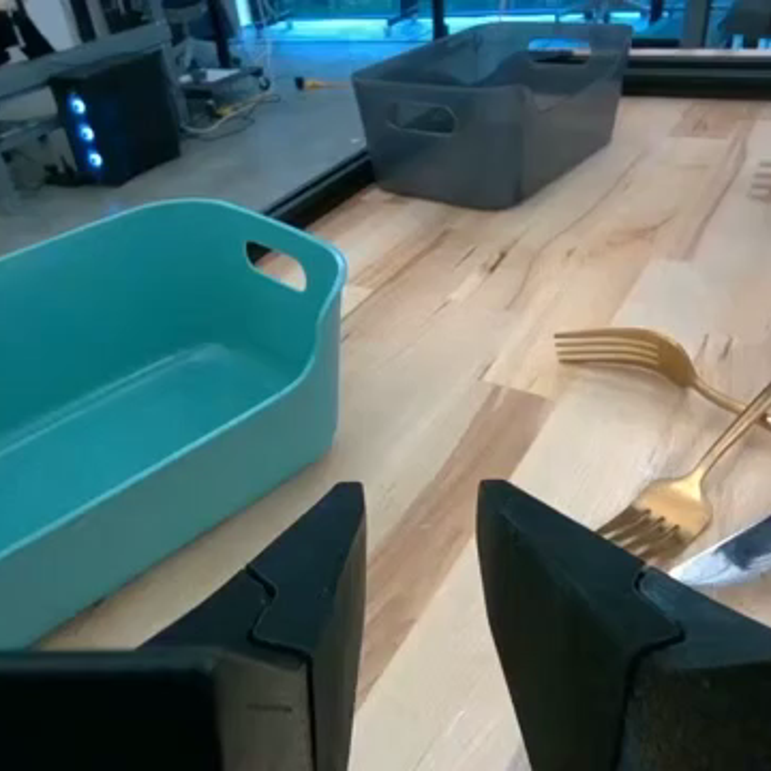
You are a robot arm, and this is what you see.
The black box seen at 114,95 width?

Looks like 1.6 ft.

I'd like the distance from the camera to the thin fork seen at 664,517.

0.8 ft.

